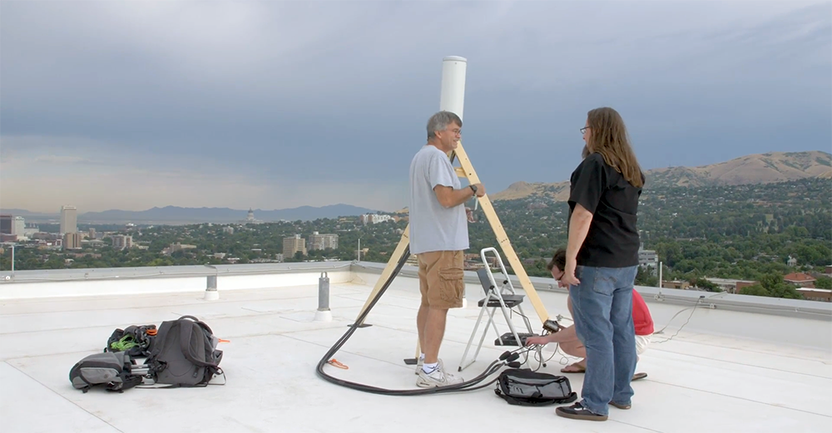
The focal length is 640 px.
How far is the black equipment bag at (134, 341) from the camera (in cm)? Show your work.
Edges: (107, 341), (153, 341)
Real size ≈ 32.2 cm
Apparent size = 153 - 107 = 46 px
Depth = focal length * real size / apparent size = 640 * 32.2 / 46 = 448.0 cm
